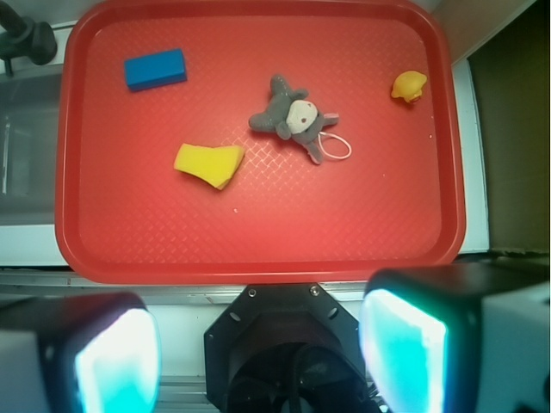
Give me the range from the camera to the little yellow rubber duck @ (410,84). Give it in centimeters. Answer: 27.8 centimetres
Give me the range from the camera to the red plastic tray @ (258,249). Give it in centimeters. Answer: 28.8 centimetres
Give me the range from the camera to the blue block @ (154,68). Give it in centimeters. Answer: 28.8 centimetres
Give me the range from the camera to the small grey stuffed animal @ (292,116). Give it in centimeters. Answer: 27.5 centimetres
